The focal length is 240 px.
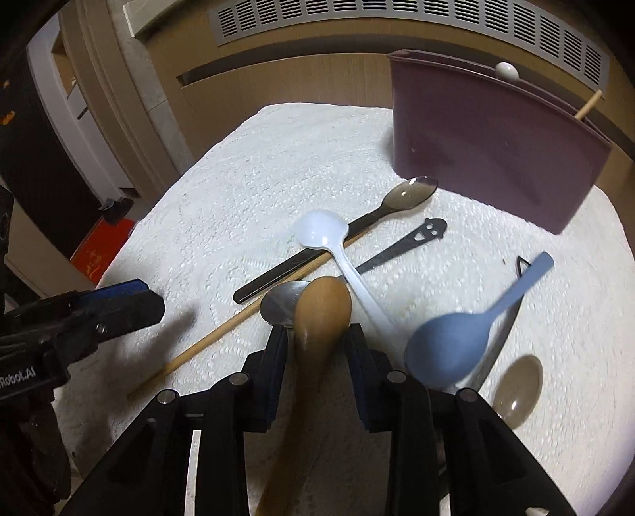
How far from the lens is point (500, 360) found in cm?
10.0

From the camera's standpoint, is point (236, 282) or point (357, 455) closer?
point (357, 455)

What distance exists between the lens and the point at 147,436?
0.045 metres

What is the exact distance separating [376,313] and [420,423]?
7.8cm

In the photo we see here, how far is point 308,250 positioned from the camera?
0.516 feet

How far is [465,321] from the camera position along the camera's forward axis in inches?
4.45

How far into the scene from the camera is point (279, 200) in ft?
0.630

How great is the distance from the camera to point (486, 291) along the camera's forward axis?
12.4 cm

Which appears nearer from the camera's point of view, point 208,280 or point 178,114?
point 208,280

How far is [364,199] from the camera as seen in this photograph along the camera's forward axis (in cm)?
17.9

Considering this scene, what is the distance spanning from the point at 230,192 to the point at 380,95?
0.244 meters

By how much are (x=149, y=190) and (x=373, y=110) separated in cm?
52.3

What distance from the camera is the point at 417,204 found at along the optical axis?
161mm

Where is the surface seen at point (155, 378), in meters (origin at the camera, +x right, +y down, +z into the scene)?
(-0.104, 0.071, 0.122)

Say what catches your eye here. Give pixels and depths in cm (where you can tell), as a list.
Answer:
- purple bin (488,138): 11.9 cm
- counter (246,174): 22.2 cm
- white plastic spoon (322,233): 15.7 cm
- metal spoon (280,304): 13.8 cm
- long wooden chopstick (222,330): 13.6 cm
- translucent brown spoon (518,387)

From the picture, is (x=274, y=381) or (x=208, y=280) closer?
(x=274, y=381)

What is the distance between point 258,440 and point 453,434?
0.092 m

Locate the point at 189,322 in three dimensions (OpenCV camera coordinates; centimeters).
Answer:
(-8.3, 3.5, 14.2)
